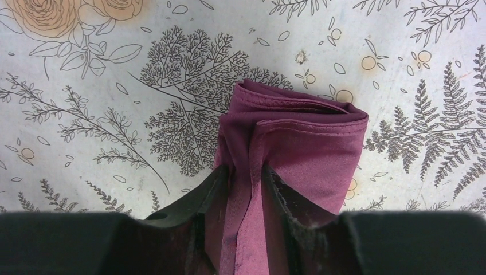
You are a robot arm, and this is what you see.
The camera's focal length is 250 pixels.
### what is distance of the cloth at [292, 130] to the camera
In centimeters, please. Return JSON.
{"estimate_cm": 14.1}

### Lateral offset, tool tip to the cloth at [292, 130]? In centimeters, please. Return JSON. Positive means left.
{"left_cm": -2.7}

